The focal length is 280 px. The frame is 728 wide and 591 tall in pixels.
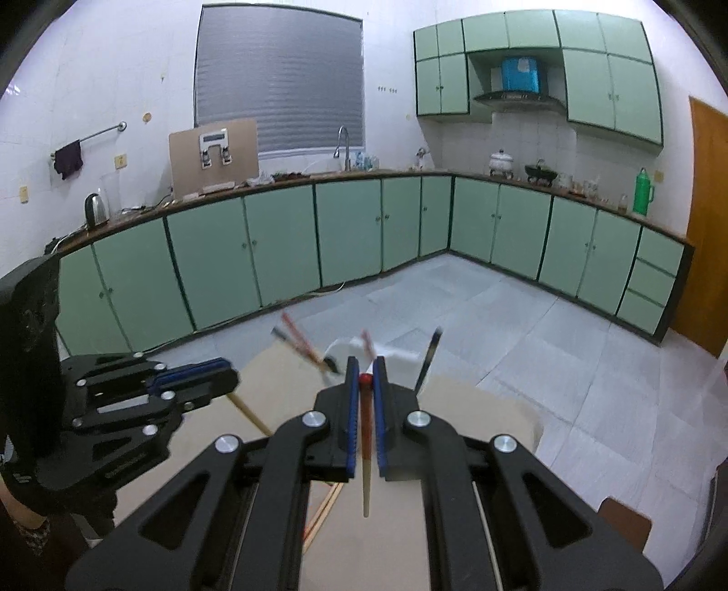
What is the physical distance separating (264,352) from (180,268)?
102.6 cm

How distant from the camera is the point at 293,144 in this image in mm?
1841

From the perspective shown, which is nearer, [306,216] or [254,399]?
[254,399]

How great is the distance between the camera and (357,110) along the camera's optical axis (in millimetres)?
2009

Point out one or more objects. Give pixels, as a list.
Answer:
- red-topped chopstick (365,436)

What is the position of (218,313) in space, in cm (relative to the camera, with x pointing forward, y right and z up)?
(146.6, -85.0, -9.4)

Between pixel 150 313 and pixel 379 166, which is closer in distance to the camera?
pixel 150 313

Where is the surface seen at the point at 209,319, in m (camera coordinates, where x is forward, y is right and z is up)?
(1.437, -0.903, -0.128)

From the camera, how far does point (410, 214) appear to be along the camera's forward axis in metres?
2.070

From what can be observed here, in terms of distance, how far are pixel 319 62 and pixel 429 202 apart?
4.945 ft

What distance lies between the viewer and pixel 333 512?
0.939ft

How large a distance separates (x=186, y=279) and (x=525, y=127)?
2899 mm

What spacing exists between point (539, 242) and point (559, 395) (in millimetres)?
1257

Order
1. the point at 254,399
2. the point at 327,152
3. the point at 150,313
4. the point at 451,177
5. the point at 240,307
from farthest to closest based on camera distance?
1. the point at 451,177
2. the point at 327,152
3. the point at 240,307
4. the point at 150,313
5. the point at 254,399

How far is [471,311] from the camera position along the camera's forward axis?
1658 millimetres

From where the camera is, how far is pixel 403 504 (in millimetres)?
295

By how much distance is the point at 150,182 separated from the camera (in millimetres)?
1310

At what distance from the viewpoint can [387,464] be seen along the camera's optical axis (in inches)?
2.65
